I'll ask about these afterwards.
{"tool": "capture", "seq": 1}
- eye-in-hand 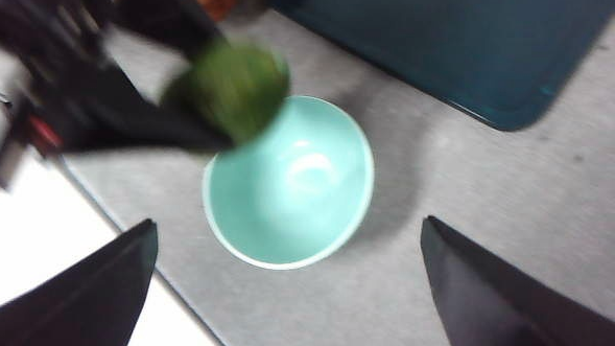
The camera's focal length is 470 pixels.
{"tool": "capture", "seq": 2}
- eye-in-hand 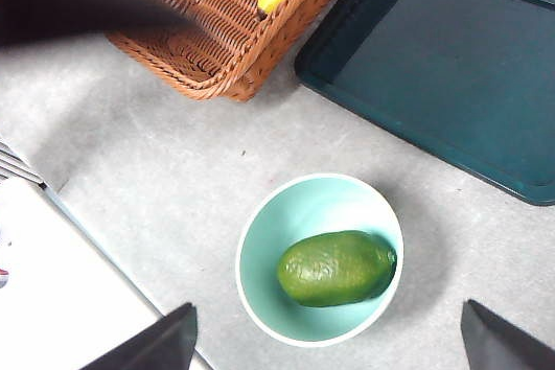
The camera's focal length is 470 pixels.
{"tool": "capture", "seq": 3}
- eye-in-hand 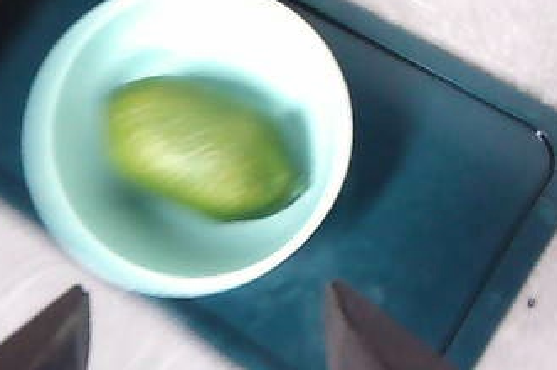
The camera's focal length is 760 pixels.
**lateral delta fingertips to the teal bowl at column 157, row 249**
left 1.9 cm

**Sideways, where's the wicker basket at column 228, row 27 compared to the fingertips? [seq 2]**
left 10.4 cm

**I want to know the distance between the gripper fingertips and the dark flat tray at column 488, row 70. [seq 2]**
31.6 cm

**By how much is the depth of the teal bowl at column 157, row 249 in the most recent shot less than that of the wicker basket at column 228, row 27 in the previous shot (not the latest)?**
18.8 cm

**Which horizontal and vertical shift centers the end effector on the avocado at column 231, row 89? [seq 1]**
left 2.8 cm / up 0.6 cm

